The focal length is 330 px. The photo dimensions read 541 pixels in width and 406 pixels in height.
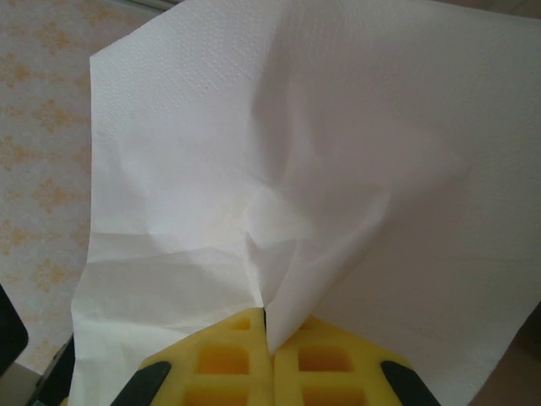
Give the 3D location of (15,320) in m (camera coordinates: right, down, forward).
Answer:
(-0.135, 0.063, 0.171)

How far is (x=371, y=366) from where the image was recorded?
61mm

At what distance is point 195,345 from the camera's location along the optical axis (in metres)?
0.07

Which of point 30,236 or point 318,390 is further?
point 30,236

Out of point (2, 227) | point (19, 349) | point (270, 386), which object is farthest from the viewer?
point (2, 227)

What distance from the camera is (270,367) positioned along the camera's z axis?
0.06 metres

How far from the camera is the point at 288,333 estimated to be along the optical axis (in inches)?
2.86

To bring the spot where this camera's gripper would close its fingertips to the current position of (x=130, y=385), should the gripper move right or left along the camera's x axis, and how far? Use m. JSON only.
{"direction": "left", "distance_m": 0.025}

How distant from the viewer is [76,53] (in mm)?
609

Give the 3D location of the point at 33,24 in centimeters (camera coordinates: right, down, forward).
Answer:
(-42.5, -30.9, 57.9)

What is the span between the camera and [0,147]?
0.55 meters

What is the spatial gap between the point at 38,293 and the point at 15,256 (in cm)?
7.4

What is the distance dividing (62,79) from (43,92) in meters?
0.04

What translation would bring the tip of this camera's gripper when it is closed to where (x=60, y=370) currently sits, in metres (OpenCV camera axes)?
(-0.114, 0.055, 0.081)

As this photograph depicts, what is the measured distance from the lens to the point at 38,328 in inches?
21.52

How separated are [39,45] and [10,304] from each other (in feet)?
1.95

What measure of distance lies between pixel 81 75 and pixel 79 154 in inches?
5.84

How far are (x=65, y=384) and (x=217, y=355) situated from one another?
150mm

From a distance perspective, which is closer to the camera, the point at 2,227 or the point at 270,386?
the point at 270,386

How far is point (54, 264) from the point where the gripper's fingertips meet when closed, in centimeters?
63.5

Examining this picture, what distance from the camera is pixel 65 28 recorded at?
602mm

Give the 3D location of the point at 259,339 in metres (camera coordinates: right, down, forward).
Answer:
(-0.003, 0.030, 0.072)

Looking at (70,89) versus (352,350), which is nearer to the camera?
(352,350)

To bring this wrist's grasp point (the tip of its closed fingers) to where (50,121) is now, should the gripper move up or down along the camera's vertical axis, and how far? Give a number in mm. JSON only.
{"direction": "up", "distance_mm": 177}

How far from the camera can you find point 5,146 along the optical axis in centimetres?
55.6

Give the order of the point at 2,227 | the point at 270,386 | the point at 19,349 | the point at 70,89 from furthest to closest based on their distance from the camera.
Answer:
the point at 70,89 > the point at 2,227 > the point at 19,349 > the point at 270,386

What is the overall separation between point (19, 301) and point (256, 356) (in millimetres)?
651
